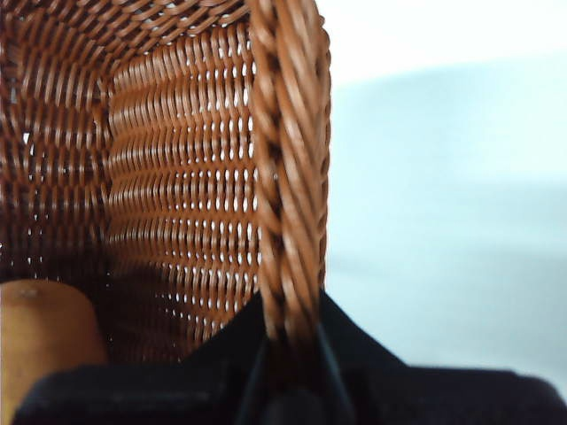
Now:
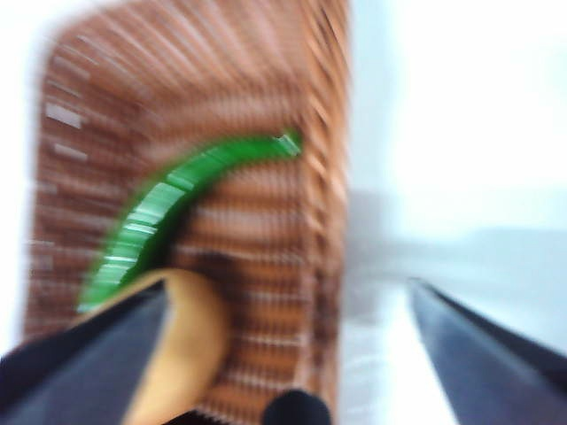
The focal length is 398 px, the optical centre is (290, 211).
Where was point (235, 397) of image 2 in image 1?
on the gripper
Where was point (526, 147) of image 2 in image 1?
out of view
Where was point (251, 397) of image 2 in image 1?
on the gripper
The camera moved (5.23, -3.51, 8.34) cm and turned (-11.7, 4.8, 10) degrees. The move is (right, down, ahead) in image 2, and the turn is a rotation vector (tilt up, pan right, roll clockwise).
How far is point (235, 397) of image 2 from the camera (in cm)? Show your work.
In image 1: it moves with the camera, so can't triangulate
Estimated depth ~ 7.1 cm
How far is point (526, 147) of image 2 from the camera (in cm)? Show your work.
In image 1: out of view, so can't triangulate
Estimated depth ~ 17.8 cm
